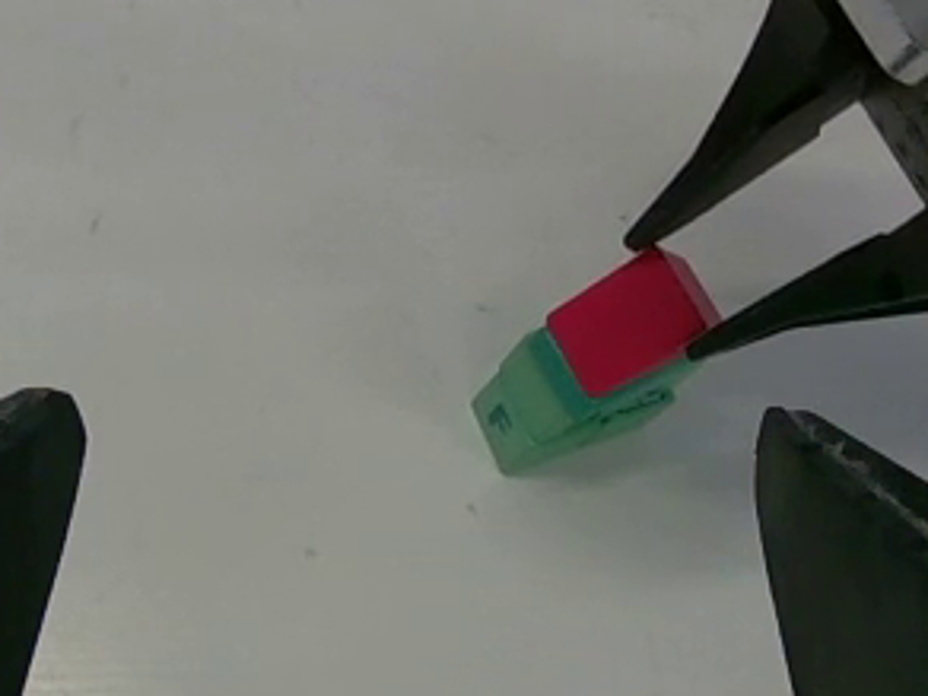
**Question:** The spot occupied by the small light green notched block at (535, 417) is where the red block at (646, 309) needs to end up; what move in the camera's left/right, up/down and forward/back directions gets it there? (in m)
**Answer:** left 0.031; down 0.036; forward 0.037

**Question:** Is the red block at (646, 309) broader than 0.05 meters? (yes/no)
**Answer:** No

